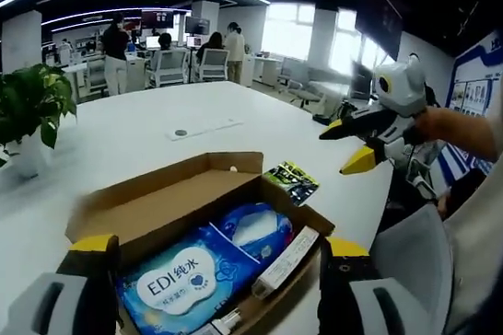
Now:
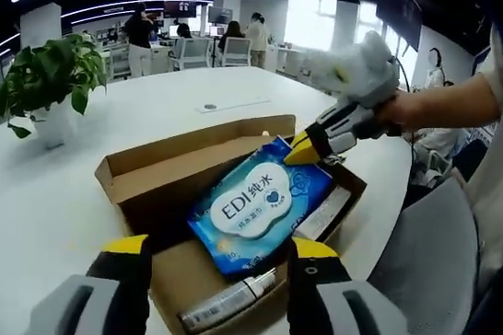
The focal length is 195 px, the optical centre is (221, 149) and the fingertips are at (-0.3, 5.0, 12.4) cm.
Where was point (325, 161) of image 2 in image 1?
[293, 204]
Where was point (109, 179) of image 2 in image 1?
[80, 225]
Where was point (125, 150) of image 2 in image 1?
[95, 191]
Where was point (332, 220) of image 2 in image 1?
[297, 264]
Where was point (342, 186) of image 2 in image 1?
[310, 227]
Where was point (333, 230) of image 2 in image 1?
[299, 274]
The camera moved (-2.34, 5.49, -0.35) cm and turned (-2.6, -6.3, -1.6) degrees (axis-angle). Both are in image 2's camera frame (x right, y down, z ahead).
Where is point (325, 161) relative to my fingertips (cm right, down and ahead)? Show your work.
Same point in image 1: (293, 204)
Lens distortion: too large to triangulate
Depth by eye ~ 27.0 cm
Right of the camera ~ 16.2 cm
Down from the camera ~ 1.9 cm
Offset = (right, down, depth) - fingertips = (16.2, 1.9, 27.0) - (-0.3, 5.0, 12.4) = (16.5, -3.1, 14.6) cm
Between the fingers? no
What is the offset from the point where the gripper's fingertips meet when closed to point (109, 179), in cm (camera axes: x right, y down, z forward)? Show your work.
Same point in image 1: (80, 225)
Lens distortion: too large to triangulate
Depth by eye ~ 25.2 cm
Right of the camera ~ -16.6 cm
Down from the camera ~ 4.4 cm
Offset = (right, down, depth) - fingertips = (-16.6, 4.4, 25.2) - (-0.3, 5.0, 12.4) = (-16.3, -0.6, 12.8) cm
Between the fingers? no
